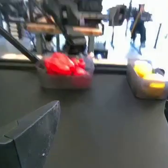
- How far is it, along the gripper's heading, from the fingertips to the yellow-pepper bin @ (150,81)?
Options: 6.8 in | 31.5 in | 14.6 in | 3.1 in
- 14.6 in
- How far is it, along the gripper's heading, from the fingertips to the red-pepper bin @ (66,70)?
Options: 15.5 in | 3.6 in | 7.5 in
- 15.5 in
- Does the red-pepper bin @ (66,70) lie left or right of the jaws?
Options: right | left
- left
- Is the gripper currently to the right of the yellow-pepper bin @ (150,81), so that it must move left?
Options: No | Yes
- No
